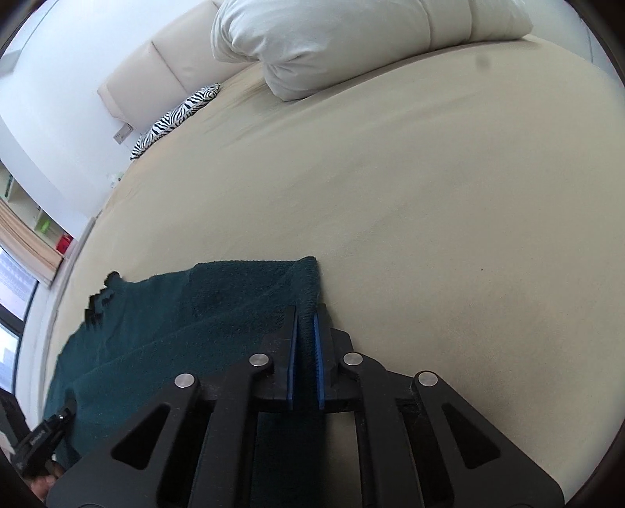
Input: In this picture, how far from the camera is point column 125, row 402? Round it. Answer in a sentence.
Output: From where the picture was taken, point column 125, row 402 is about 11 cm away.
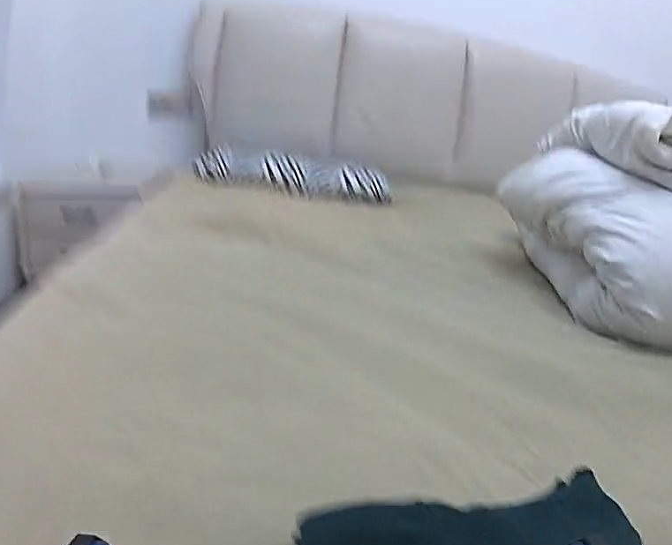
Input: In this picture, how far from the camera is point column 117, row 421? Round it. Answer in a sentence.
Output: From where the picture was taken, point column 117, row 421 is about 38 cm away.
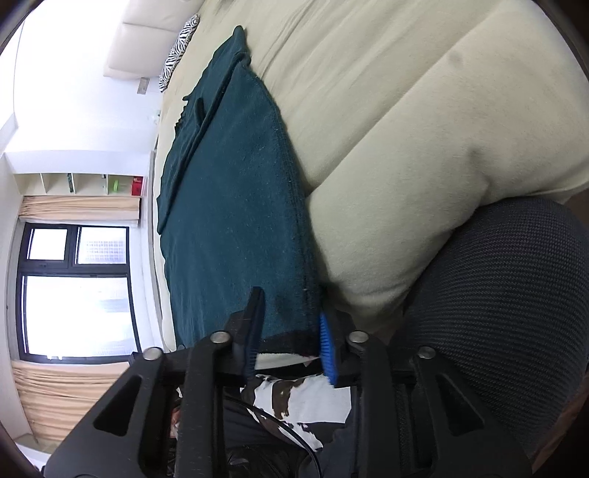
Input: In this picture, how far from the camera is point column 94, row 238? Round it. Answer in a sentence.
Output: From where the picture was taken, point column 94, row 238 is about 195 cm away.
